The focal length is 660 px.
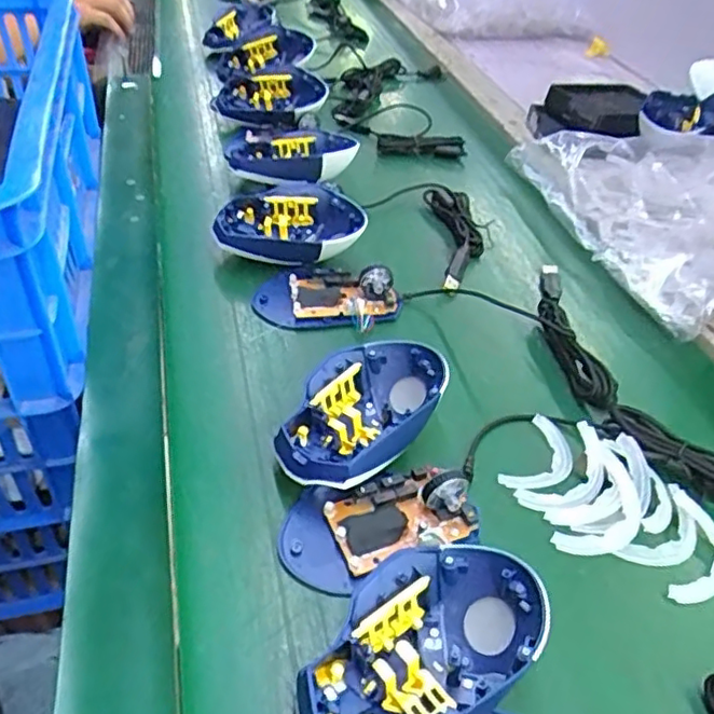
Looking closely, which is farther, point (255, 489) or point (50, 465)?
point (50, 465)

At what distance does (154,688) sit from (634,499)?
0.873 feet

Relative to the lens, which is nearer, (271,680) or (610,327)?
(271,680)

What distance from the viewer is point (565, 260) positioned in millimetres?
575

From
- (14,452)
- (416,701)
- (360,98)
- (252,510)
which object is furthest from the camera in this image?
(360,98)

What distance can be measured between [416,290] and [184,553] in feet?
0.891

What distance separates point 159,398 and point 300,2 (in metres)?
0.918

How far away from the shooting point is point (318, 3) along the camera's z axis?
1074mm

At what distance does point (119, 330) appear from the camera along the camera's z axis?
469 millimetres

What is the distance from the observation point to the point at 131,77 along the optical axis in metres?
0.798

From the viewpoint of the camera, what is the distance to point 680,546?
0.369 m

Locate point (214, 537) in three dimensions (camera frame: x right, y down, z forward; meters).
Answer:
(-0.077, 0.098, 0.359)

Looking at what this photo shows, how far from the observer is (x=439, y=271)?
0.544 metres

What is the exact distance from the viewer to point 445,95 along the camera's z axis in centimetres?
86.8

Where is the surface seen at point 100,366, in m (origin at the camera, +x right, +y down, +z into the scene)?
(-0.171, 0.006, 0.442)

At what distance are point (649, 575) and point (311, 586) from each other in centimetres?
18.2

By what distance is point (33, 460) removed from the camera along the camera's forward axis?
472 mm

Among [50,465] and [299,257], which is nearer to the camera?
[50,465]

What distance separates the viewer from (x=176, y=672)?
1.002 feet

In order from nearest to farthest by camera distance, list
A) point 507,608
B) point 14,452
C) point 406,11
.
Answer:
point 507,608, point 14,452, point 406,11

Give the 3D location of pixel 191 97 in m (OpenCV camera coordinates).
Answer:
(-0.195, -0.306, 0.781)

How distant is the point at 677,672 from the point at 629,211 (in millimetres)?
410

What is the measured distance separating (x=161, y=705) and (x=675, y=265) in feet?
1.501
